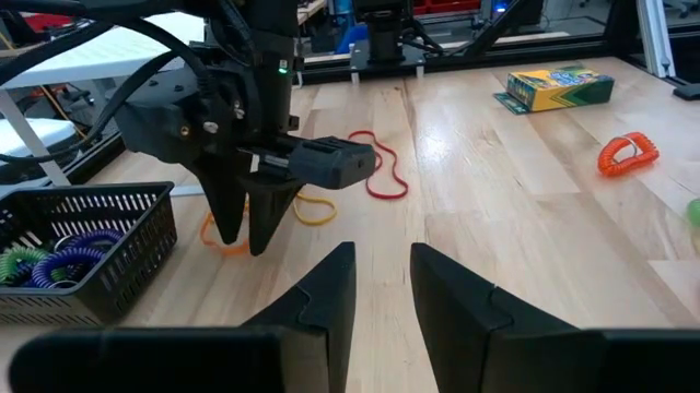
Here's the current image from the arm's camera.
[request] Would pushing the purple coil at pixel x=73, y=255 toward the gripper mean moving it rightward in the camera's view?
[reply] yes
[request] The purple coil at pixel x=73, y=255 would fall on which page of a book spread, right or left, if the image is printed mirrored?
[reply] right
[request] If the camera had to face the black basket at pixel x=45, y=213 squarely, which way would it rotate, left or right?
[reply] left
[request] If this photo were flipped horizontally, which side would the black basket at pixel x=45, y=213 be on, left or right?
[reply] right
